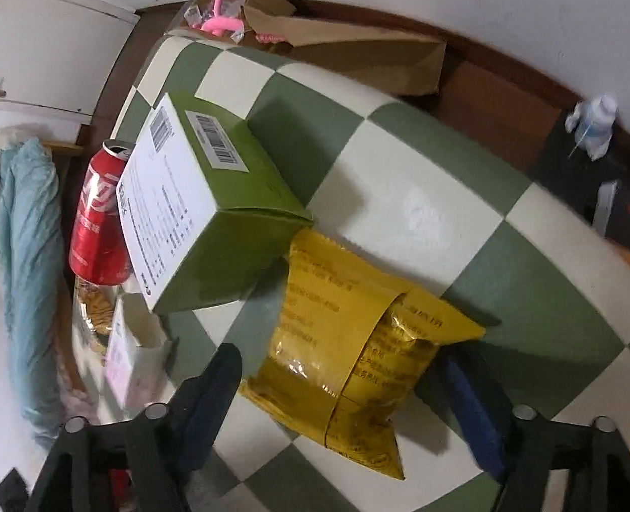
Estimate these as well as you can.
the surface at [593, 366] z distance from camera:
80 mm
range delta the surface at [533, 98] minus the surface at [120, 447]:
358 mm
the surface at [116, 347] or the surface at [194, 451] farther away:
the surface at [116, 347]
range the surface at [386, 24] to the surface at [346, 251]:
663 mm
